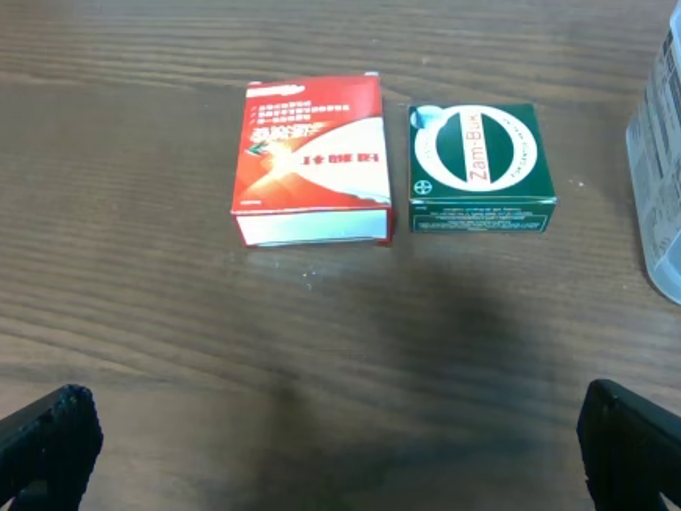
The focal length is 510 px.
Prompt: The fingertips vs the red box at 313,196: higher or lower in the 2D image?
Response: lower

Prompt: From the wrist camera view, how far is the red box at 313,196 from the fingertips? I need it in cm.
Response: 14 centimeters

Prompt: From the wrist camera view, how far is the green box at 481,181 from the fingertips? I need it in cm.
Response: 16 centimeters

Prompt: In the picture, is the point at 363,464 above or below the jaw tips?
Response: below

